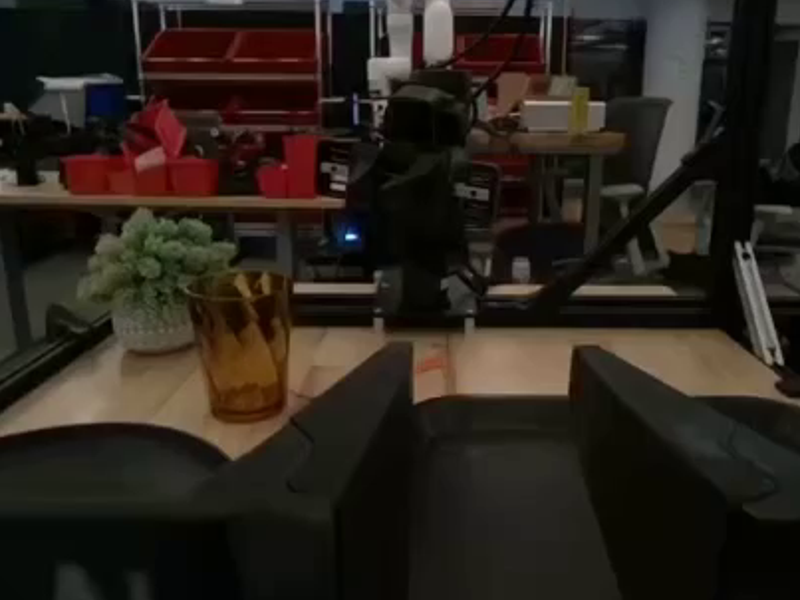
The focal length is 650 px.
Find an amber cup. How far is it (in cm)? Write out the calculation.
Position in the image: (239, 300)
Endpoints: (239, 273), (239, 420)
Apparent span = 420 - 273 = 147 px
Real span ≈ 12.7 cm
Distance from the camera = focal length × real span / apparent span = 650 × 12.7 / 147 = 56.2 cm
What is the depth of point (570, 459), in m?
0.48
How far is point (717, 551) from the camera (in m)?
0.06
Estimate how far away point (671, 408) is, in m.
0.08
